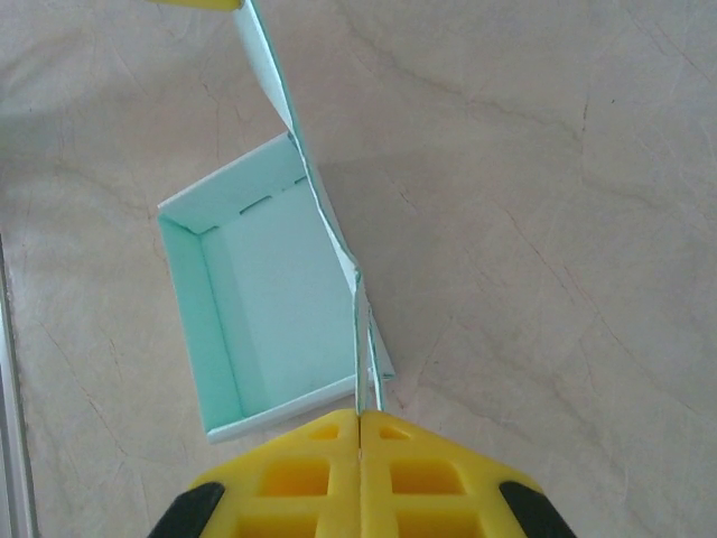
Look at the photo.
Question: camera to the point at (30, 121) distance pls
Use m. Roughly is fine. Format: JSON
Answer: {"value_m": 0.41}

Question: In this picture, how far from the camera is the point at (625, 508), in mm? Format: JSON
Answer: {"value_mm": 210}

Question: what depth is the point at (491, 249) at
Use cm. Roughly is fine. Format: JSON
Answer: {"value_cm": 25}

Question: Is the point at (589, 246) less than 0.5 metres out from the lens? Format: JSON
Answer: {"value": true}

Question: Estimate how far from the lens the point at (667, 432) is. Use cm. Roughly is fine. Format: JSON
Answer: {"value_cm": 21}

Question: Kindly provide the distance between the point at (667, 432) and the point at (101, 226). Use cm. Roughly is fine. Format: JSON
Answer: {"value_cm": 40}

